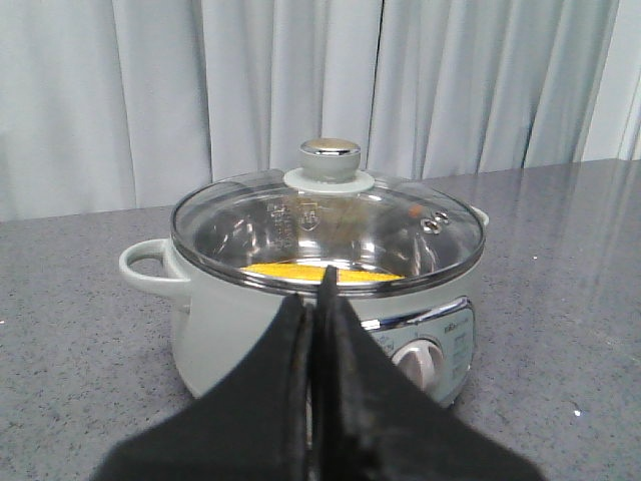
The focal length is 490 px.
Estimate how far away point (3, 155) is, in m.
0.670
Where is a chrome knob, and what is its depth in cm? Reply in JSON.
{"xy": [329, 151], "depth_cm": 35.8}
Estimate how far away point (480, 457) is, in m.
0.058
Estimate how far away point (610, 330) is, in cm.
50.2
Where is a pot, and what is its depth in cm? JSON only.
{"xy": [250, 321], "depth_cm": 29.8}
